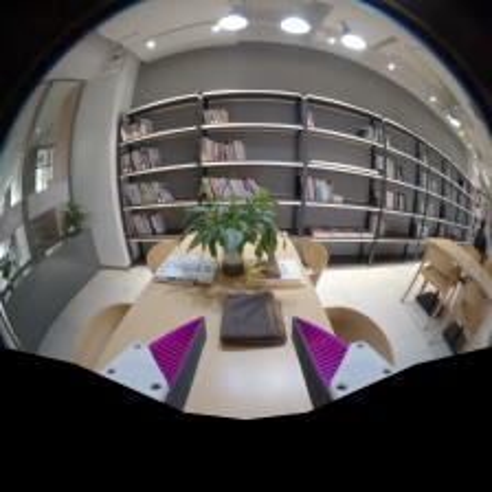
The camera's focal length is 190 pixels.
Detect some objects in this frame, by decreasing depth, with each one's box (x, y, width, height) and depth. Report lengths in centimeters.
1. wooden chair: [292, 237, 37, 49]; 112.0 cm
2. wooden chair: [147, 239, 31, 33]; 108.8 cm
3. book: [154, 255, 63, 28]; 77.8 cm
4. glass vase: [222, 250, 22, 27]; 77.3 cm
5. book: [244, 259, 61, 29]; 74.3 cm
6. wooden chair: [325, 308, 70, 57]; 59.1 cm
7. dark brown folded cloth: [220, 290, 66, 55]; 51.0 cm
8. light wooden table: [94, 270, 238, 147]; 36.4 cm

